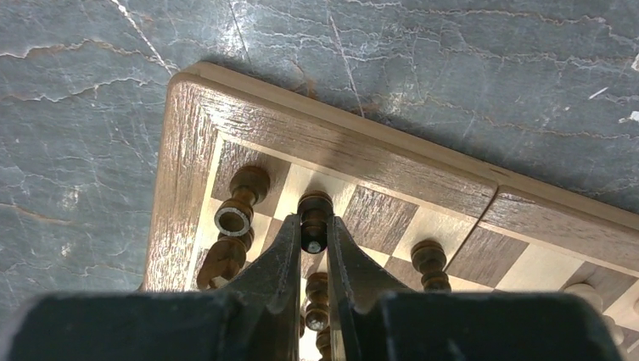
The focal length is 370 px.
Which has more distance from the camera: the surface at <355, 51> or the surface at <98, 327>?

The surface at <355, 51> is farther.

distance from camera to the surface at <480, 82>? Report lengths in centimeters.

The camera is 16.0 cm from the surface at <480, 82>.

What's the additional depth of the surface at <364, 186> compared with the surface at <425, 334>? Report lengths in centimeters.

Just about 12.8 cm.

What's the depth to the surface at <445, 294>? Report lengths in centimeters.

3.4 cm, roughly.

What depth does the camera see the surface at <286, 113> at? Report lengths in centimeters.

About 14.7 cm.

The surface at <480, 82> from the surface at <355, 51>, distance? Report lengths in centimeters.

Looks like 5.7 cm.

